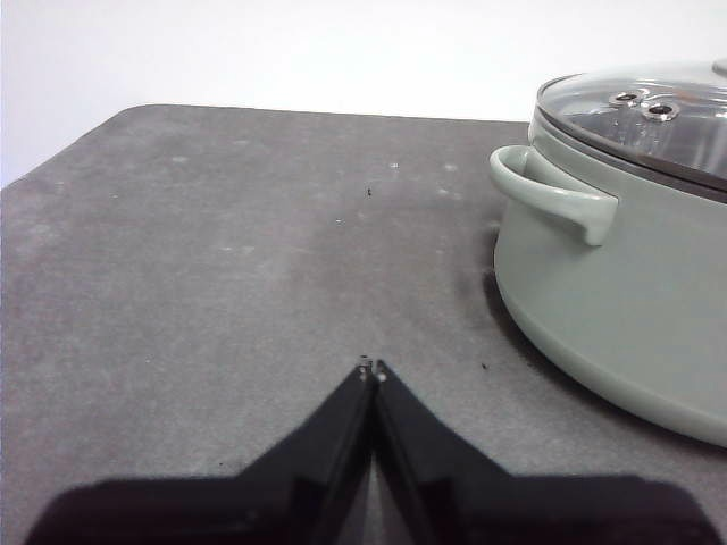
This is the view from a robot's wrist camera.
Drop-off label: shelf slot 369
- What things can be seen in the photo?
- A pot with a see-through lid, a table under it, and the dark gripper at the bottom edge.
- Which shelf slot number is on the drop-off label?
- Slot 369.
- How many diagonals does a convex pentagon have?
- A convex pentagon has five diagonals.
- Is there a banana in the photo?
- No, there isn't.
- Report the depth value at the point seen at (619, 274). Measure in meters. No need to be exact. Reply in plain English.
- Approximately 0.24 m.
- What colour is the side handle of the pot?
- Pale grey-green.
